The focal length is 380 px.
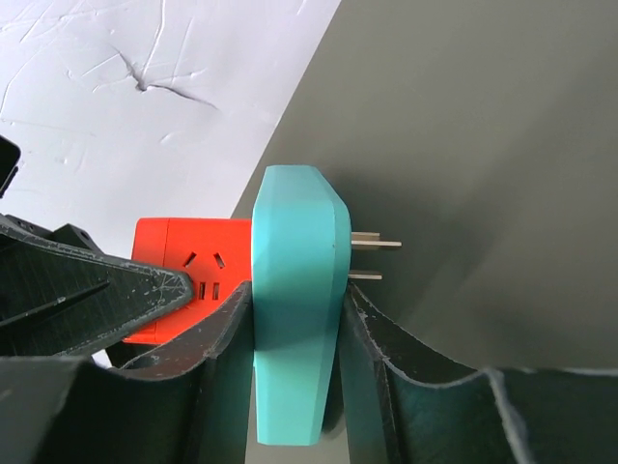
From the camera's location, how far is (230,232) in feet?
0.59

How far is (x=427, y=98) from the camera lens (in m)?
0.18

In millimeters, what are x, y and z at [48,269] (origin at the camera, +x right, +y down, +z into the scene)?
(-111, 14, 160)

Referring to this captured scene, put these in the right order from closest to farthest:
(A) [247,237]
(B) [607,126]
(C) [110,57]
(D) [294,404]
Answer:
(B) [607,126] → (D) [294,404] → (A) [247,237] → (C) [110,57]

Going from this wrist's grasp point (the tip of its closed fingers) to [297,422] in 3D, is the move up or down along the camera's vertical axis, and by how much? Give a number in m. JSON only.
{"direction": "down", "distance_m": 0.061}

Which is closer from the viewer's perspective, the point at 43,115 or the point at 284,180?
the point at 284,180

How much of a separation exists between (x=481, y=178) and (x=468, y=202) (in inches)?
0.41

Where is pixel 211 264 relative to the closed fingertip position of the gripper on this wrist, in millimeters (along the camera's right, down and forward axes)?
(-41, -7, 26)

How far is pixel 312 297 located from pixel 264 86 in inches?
12.35

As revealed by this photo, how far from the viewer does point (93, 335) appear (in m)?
0.16

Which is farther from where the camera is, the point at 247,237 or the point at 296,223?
the point at 247,237

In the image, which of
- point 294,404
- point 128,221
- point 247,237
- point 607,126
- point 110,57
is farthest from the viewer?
point 128,221

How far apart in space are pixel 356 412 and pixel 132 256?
127 millimetres

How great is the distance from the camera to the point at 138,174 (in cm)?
41.2

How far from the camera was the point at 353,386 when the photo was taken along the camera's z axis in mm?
104

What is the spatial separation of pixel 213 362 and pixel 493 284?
0.345ft

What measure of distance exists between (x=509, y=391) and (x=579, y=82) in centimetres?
13.2

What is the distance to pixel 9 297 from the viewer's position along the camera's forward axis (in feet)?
0.51

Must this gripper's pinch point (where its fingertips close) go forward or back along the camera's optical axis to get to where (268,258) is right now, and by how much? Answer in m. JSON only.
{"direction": "back", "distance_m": 0.034}

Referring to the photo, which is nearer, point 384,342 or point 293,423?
point 384,342

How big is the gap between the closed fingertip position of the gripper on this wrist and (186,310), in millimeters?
56

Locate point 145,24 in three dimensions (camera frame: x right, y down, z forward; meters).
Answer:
(-0.140, -0.180, 0.321)

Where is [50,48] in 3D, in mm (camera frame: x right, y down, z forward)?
(-218, -157, 316)

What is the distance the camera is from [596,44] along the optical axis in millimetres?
122

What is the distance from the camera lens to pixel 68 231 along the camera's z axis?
0.24 m

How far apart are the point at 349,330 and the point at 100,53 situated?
34.4 cm

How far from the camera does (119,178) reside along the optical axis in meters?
0.41
